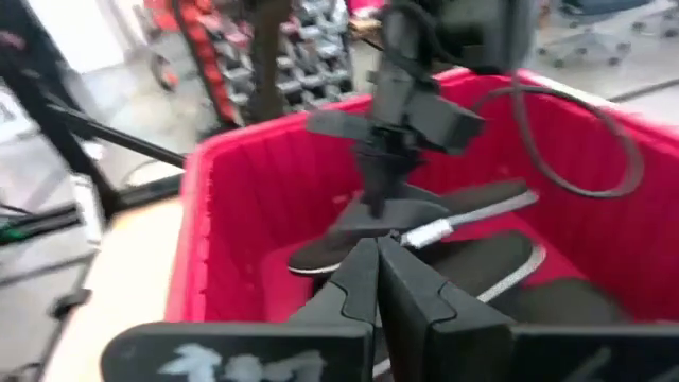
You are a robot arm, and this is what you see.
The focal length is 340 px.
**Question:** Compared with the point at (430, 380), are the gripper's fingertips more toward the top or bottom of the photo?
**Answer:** Top.

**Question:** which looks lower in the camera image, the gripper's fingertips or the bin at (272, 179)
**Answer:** The gripper's fingertips.

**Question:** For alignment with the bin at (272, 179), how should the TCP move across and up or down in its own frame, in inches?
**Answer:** Left 4.2 in / down 3.8 in.

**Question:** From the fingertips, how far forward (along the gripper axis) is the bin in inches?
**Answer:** 14.4 in.

